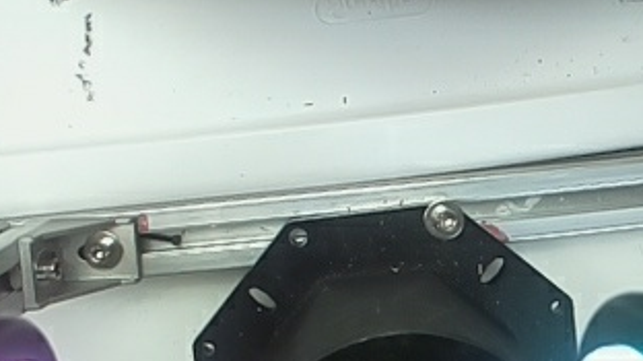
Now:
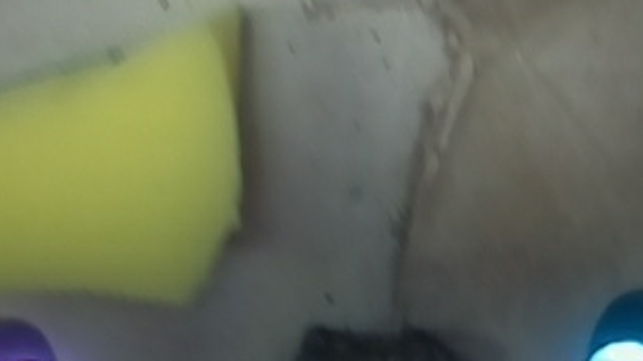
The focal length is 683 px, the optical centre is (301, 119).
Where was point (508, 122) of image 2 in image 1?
out of view
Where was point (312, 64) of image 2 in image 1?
out of view
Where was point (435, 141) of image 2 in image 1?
out of view
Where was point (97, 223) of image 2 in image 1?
out of view
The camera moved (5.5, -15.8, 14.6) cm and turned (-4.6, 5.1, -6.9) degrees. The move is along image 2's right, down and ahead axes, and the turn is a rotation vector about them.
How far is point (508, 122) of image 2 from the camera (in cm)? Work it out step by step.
In image 1: out of view, so can't triangulate
Depth by eye ≈ 12.8 cm
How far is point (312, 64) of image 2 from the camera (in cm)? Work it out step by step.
In image 1: out of view, so can't triangulate
Depth by eye ≈ 13.0 cm
